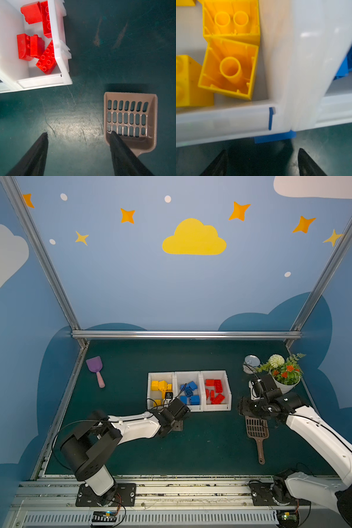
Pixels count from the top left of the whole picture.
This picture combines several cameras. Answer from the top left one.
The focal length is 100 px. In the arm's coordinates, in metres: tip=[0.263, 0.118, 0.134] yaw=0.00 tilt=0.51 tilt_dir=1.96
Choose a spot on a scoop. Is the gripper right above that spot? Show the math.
Scoop: at (130, 119)
Spot straight below the gripper: (87, 106)
Error right in the image ≈ 0.087 m
Error up in the image ≈ -0.020 m
Image right, in the arm's axes = (cos(yaw), sin(yaw)) = (cos(0.00), sin(0.00)) = (1.000, 0.000)
Image up, in the arm's axes = (-sin(yaw), cos(yaw)) = (0.000, 1.000)
Move = error right × image right + error up × image up = 0.087 × (1.000, 0.000) + (-0.020) × (0.000, 1.000) = (0.087, -0.020) m
New position = tip + move = (0.263, 0.118) + (0.087, -0.020) = (0.350, 0.098) m
Length of the move = √(0.087² + (-0.020)²) = 0.089 m
Lined up (within 0.02 m)? 0.089 ≥ 0.02, so no
